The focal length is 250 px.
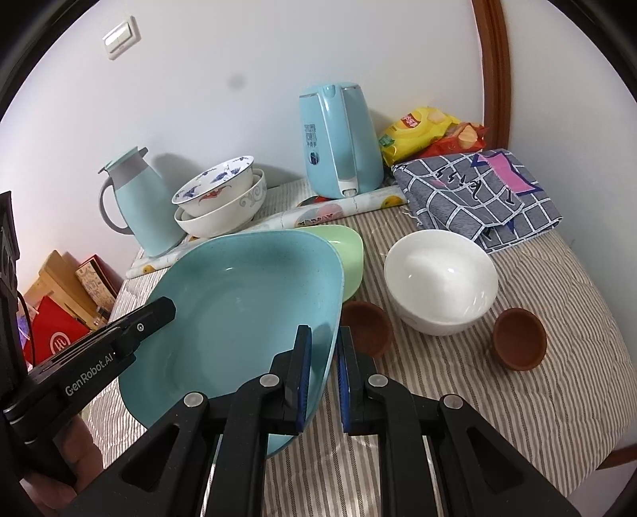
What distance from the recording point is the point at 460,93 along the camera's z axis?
1.329 ft

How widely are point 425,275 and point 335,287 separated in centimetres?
17.4

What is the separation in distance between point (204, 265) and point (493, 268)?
268 millimetres

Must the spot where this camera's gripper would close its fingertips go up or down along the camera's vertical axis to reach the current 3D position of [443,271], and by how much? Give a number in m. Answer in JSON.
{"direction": "up", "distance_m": 0.036}

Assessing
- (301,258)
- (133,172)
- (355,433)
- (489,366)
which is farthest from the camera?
(133,172)

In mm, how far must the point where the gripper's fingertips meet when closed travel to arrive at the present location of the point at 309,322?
13

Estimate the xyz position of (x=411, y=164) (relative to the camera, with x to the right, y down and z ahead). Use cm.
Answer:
(13.8, -16.7, 34.2)

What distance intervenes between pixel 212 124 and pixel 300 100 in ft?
0.697

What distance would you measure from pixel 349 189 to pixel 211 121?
33.4 centimetres

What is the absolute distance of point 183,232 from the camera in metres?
0.477

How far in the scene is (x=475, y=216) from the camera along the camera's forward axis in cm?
25.9

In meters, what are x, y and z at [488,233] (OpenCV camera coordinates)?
(0.241, -0.056, 0.297)

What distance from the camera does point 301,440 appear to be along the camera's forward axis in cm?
19.7

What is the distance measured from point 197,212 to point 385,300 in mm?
332

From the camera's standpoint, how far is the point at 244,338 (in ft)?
0.476

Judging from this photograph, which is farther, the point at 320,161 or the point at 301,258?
the point at 320,161

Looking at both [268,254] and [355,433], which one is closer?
[355,433]

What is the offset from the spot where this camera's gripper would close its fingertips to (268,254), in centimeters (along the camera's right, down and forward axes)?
(-3.9, -4.8, 3.5)

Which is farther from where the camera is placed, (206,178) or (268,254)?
(206,178)

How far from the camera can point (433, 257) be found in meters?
0.265

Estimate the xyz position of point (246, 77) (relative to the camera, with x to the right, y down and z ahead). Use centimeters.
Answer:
(-15.3, -38.7, 35.7)

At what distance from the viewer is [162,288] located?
150mm

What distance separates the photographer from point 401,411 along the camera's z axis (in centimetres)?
6.0

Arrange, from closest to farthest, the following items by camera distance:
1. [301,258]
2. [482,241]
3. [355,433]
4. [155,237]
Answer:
[355,433]
[301,258]
[482,241]
[155,237]

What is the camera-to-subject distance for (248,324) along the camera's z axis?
0.150 m

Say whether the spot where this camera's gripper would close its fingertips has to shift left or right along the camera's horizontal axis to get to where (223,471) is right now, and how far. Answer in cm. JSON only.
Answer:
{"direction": "left", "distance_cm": 2.4}

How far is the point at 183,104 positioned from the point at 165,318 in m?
0.485
